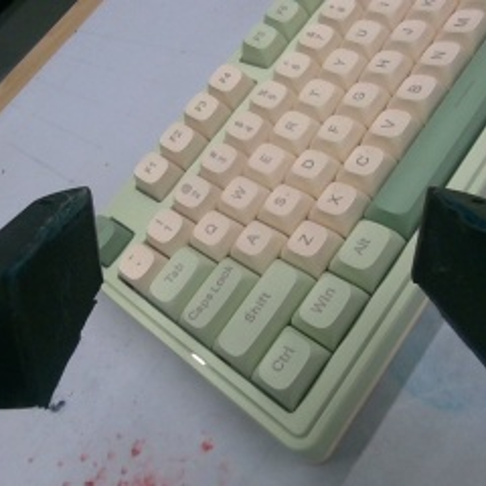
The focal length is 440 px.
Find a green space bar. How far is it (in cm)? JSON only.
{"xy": [432, 156], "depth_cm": 15.7}
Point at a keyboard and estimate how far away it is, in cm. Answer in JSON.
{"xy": [375, 98], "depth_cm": 17.8}
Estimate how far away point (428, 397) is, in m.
0.15
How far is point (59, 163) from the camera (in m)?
0.30
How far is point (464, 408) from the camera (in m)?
0.14
